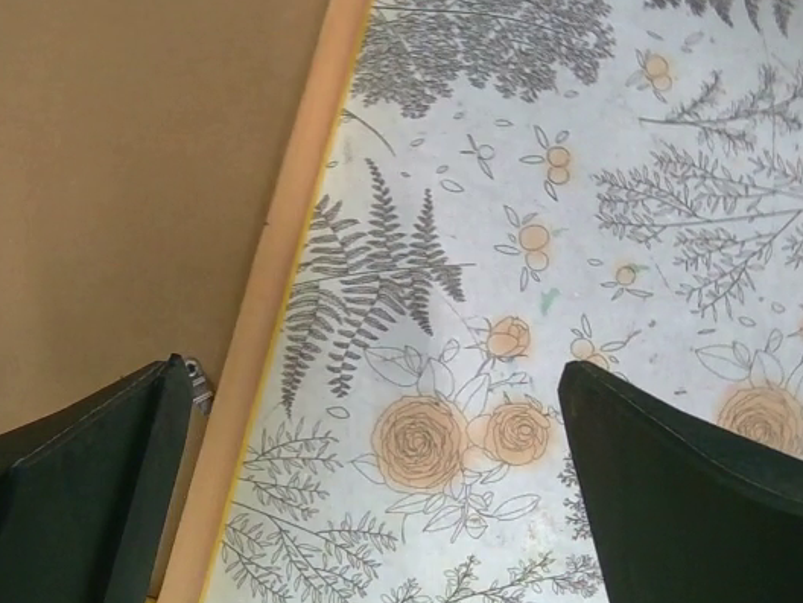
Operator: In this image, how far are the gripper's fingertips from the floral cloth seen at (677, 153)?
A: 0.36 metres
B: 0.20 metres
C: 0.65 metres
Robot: B
